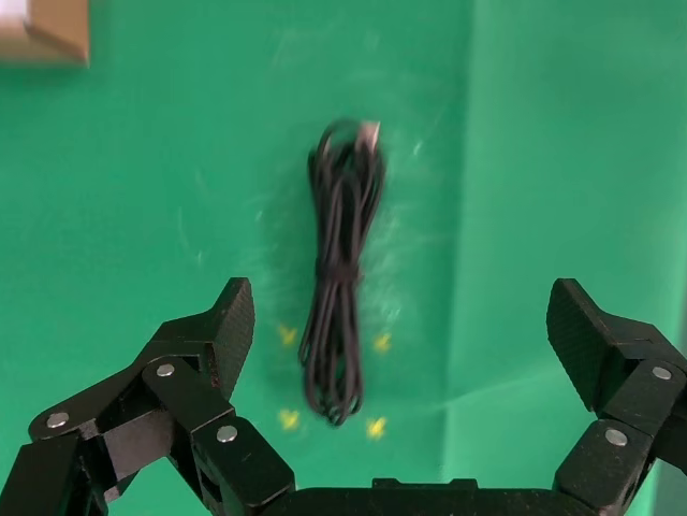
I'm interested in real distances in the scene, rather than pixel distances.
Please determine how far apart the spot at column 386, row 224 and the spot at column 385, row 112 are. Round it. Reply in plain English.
Estimated: 3 inches.

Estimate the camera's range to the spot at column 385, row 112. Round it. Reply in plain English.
Roughly 12 inches.

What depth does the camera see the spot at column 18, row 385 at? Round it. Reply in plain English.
Around 14 inches.

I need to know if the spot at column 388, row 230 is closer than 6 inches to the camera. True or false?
false

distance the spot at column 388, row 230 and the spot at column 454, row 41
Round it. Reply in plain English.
I get 5 inches.

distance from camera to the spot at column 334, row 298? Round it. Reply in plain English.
12 inches.

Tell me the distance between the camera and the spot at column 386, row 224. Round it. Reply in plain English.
Approximately 13 inches.

